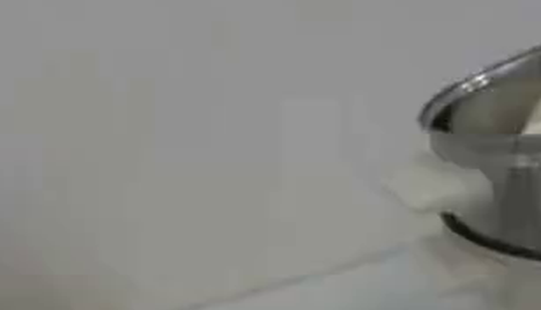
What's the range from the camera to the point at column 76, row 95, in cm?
73.0 cm
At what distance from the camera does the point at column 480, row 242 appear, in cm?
38.7 cm
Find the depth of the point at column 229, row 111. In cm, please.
73.2 cm
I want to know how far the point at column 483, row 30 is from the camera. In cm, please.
70.1 cm
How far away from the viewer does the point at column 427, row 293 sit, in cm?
64.5 cm
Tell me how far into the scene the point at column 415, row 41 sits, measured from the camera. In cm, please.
70.8 cm
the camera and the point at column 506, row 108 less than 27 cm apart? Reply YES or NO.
NO
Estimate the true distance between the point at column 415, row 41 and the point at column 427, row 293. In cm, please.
28.4 cm
